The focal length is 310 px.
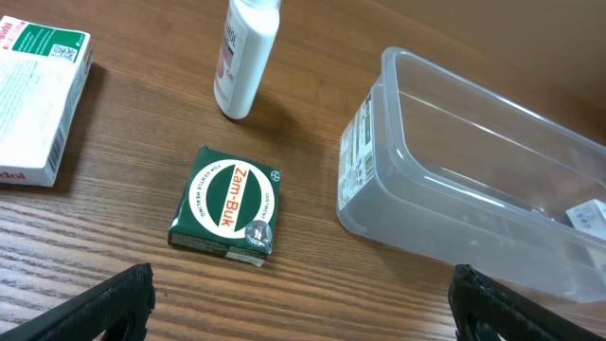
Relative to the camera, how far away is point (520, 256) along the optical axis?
0.235 meters

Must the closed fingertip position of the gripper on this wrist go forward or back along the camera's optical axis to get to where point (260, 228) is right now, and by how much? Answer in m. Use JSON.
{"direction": "forward", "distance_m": 0.100}

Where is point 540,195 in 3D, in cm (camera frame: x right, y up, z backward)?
(27.6, -2.9, -35.5)

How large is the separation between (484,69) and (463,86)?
0.404 metres

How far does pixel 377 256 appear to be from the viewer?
0.249 m

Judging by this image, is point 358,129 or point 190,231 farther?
point 358,129

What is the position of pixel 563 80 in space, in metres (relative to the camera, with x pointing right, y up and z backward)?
(0.578, 0.202, -0.675)

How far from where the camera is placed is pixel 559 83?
2.240 feet

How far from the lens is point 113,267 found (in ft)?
0.572

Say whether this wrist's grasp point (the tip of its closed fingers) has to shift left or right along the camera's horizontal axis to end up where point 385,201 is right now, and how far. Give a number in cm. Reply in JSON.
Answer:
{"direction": "right", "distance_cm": 5.4}

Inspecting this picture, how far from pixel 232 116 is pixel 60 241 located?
14.9cm

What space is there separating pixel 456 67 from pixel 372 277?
1.447ft

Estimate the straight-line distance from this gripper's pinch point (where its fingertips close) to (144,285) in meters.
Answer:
0.046

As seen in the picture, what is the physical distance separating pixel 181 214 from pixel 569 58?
81.4cm

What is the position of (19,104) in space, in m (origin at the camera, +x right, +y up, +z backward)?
(-0.169, 0.039, -0.181)

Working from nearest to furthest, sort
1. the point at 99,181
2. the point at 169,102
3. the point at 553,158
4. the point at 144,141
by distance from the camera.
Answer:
the point at 99,181 < the point at 144,141 < the point at 169,102 < the point at 553,158

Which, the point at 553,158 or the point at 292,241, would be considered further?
the point at 553,158

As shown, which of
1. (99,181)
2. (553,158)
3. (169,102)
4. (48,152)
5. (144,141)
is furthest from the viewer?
(553,158)

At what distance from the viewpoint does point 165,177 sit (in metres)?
0.217

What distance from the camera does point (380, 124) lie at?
21.7 cm

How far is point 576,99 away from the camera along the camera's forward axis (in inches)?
26.96

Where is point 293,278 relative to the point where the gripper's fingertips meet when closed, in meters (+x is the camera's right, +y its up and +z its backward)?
(-0.006, -0.041, -0.116)

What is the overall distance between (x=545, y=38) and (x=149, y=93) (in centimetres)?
72.4

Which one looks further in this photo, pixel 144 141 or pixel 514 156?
pixel 514 156

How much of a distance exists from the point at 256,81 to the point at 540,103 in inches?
23.73

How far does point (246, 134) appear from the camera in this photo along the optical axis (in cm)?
26.7

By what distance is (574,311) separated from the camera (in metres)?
0.302
